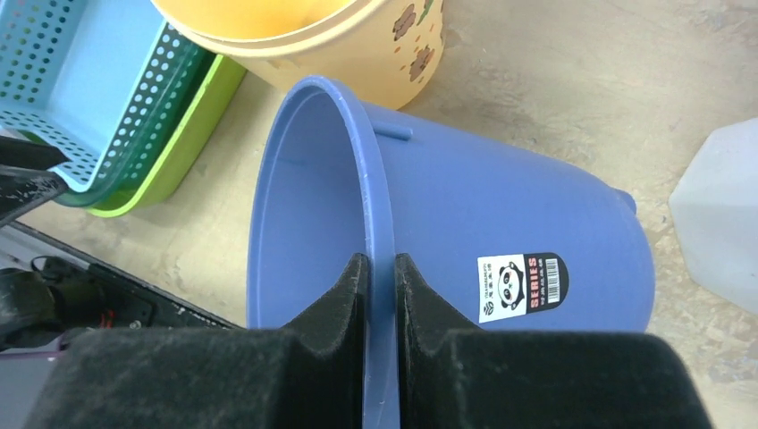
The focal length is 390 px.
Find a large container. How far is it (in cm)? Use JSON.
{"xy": [714, 197], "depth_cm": 34.8}
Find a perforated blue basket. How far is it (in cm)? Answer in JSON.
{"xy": [96, 58], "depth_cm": 52.7}
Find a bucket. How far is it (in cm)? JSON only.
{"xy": [385, 185], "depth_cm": 15.0}
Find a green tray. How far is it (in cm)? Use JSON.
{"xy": [216, 89], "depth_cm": 46.8}
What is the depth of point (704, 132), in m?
0.408
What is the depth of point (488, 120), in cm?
45.5
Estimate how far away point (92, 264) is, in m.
0.559
